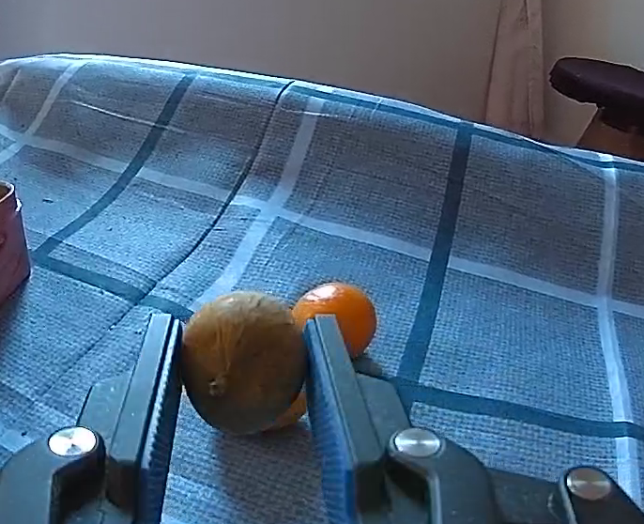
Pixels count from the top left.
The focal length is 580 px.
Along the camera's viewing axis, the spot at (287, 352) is 11.1 centimeters out.
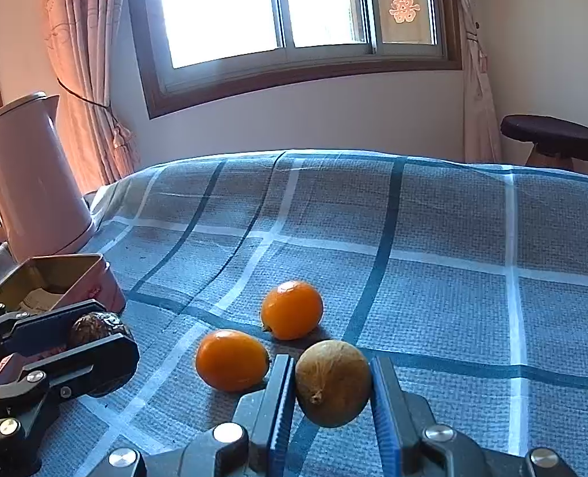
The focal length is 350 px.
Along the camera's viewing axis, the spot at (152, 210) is 41.6 centimeters out.
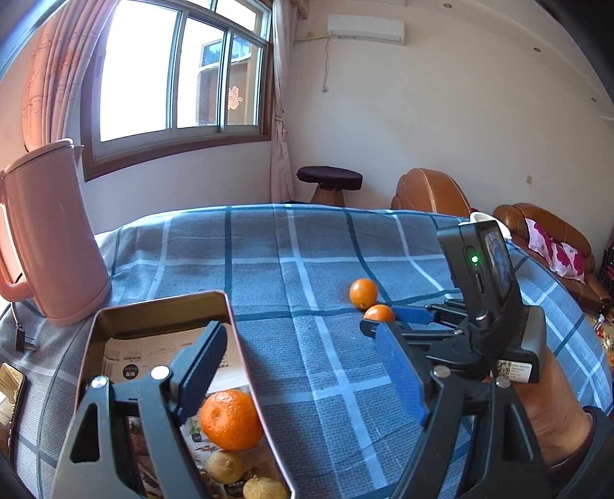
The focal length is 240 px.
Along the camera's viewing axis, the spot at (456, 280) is 12.3 centimeters out.
